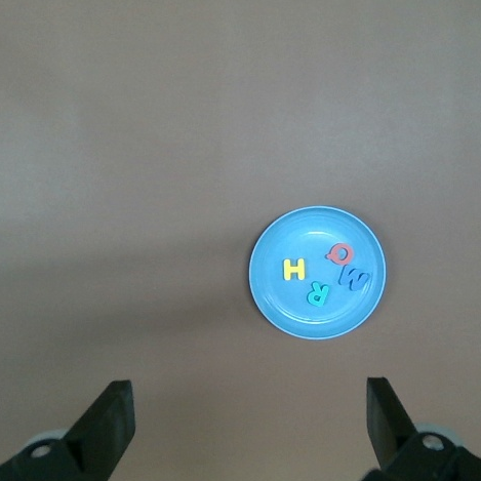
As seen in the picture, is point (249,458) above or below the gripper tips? below
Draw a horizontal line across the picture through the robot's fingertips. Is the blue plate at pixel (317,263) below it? no
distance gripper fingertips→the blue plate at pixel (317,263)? 17.0in
